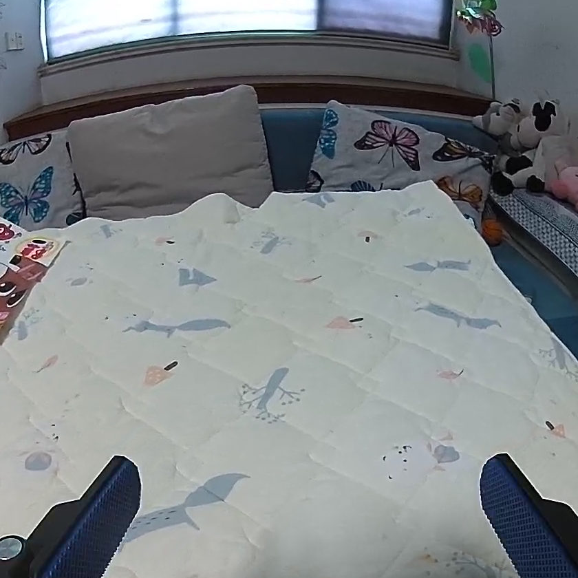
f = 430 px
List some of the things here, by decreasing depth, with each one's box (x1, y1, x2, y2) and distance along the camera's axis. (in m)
- black and white plush: [491, 151, 545, 195]; 1.244 m
- butterfly print pillow: [307, 101, 494, 228]; 1.183 m
- gray cushion: [68, 85, 273, 220]; 1.089 m
- black and white plush: [501, 100, 567, 153]; 1.087 m

